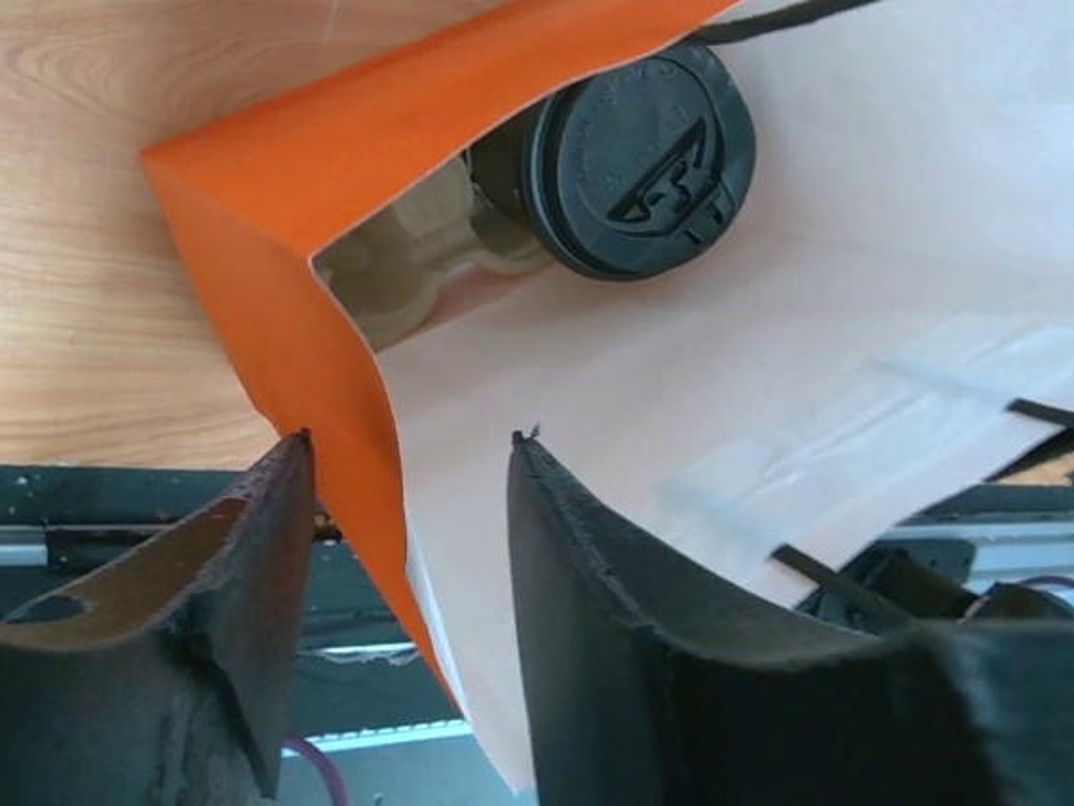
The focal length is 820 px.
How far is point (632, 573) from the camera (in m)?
0.087
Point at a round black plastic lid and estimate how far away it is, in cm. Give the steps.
Location: (641, 149)
Edges: (529, 214), (751, 125)
Size in pixels = √((751 - 529)² + (214 - 125)²) = 239 px
Physical size ≈ 8.6 cm
Distance = focal length × physical size / size in pixels = 820 × 8.6 / 239 = 29.5 cm
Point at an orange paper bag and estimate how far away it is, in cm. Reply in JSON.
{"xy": [955, 268], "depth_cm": 24.3}
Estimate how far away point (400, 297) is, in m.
0.364
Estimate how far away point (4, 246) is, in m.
0.334
